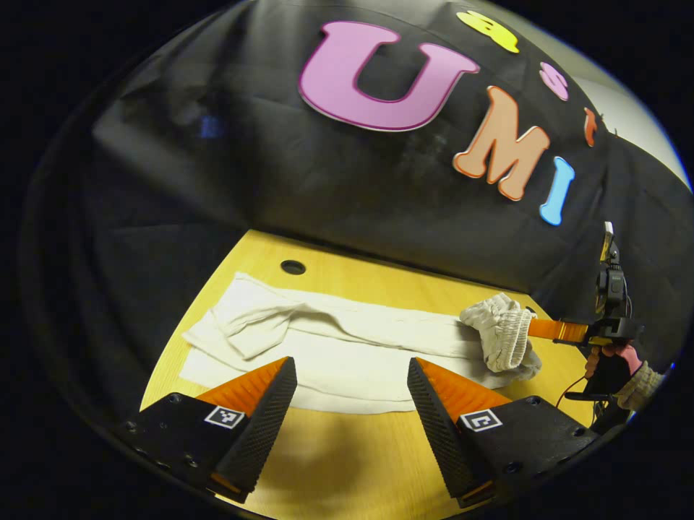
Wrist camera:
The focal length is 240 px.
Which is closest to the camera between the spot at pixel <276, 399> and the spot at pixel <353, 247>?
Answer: the spot at pixel <276, 399>
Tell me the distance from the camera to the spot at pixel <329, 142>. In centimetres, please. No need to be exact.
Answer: around 40 centimetres
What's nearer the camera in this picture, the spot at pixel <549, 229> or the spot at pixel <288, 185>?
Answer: the spot at pixel <288, 185>
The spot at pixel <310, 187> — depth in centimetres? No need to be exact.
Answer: around 46 centimetres
